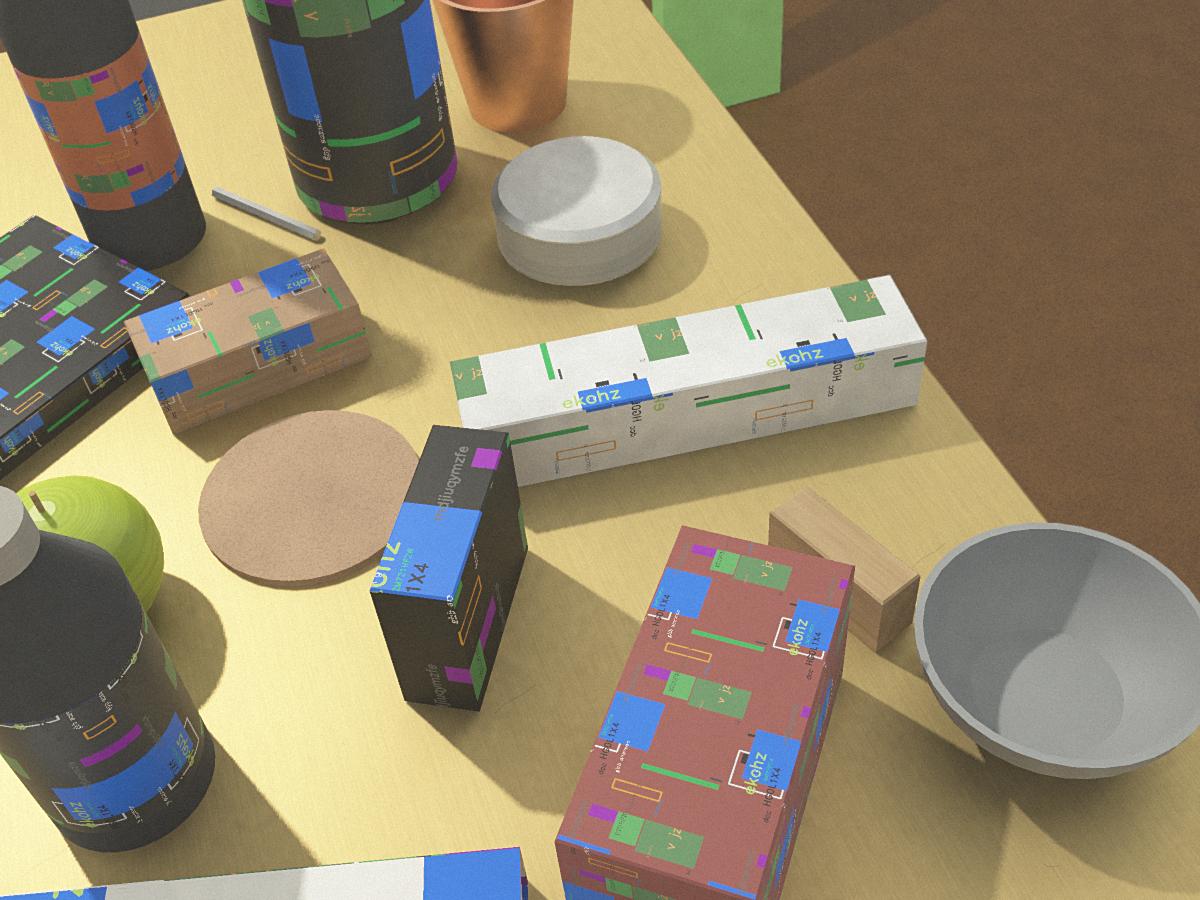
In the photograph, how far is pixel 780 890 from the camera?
45.4cm

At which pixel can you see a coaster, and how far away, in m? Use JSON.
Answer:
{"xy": [306, 497], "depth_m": 0.589}

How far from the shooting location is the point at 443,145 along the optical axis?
0.713m

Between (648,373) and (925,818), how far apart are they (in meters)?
0.211

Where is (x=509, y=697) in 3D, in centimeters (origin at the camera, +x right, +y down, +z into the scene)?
(-3.4, 9.4, 51.9)

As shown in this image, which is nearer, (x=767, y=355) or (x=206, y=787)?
(x=206, y=787)

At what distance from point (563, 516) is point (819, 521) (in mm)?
113

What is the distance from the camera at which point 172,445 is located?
62.1 centimetres

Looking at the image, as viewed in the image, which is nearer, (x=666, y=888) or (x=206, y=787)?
(x=666, y=888)

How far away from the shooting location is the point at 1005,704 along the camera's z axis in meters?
0.499

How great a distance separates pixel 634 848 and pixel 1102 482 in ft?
4.695

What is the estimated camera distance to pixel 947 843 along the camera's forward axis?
46.9cm

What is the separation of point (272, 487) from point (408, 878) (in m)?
0.210

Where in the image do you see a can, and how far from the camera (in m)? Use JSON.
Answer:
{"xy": [578, 211], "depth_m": 0.661}

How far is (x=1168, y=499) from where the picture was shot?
1.666m

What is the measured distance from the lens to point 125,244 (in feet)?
2.277

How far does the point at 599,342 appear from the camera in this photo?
1.935 ft

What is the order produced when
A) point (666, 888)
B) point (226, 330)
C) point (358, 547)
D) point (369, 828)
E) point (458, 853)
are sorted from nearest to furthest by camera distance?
point (666, 888)
point (458, 853)
point (369, 828)
point (358, 547)
point (226, 330)

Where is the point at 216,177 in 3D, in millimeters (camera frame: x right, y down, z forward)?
(-213, -152, 759)
